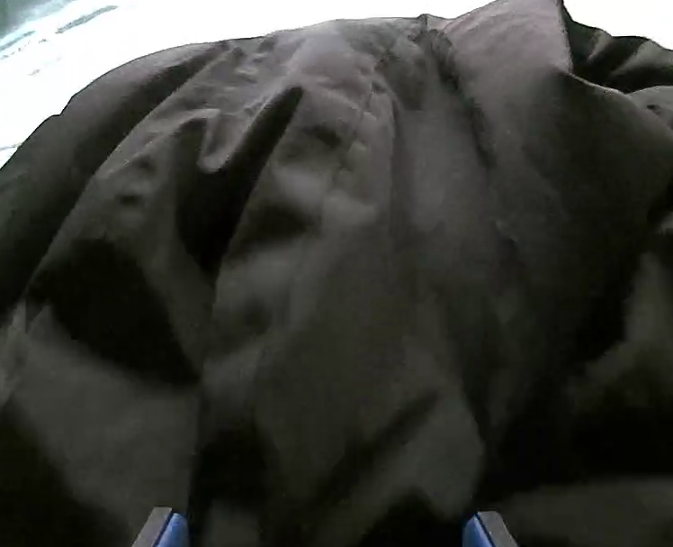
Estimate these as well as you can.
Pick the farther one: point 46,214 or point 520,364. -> Point 46,214
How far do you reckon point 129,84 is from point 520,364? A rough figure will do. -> Roughly 8 inches
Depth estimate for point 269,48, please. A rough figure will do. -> Roughly 8 inches
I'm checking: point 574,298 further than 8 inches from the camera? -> No
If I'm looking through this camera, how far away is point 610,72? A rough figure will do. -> Roughly 9 inches
